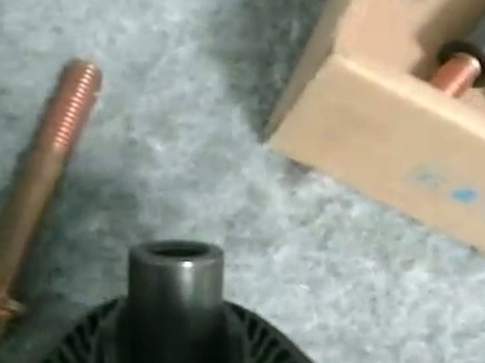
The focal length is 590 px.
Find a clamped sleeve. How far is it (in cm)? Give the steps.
Position in the image: (174, 277)
Edges: (116, 344), (228, 336)
Apparent size = √((228 - 116)² + (344 - 336)²) = 112 px
Physical size ≈ 2.2 cm
Depth = focal length · physical size / apparent size = 590 · 2.2 / 112 = 11.6 cm
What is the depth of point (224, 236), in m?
0.152
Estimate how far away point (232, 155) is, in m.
0.159
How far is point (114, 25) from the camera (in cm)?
16.3
